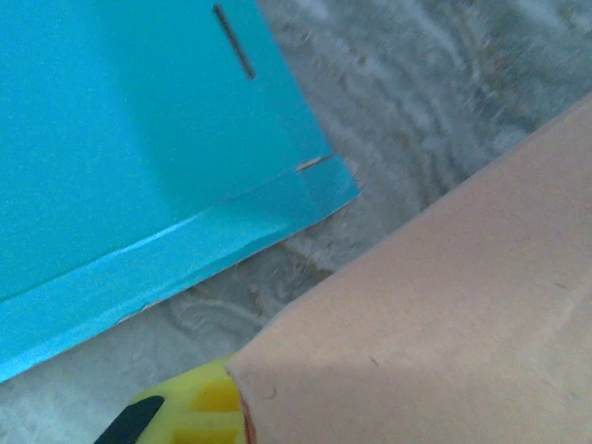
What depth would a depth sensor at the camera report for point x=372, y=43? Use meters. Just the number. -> 0.210
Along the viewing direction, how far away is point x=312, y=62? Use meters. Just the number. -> 0.201
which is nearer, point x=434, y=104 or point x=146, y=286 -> point x=146, y=286
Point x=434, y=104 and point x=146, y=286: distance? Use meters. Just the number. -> 0.179
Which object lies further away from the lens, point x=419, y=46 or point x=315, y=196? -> point x=419, y=46
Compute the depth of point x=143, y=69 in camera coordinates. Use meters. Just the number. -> 0.155
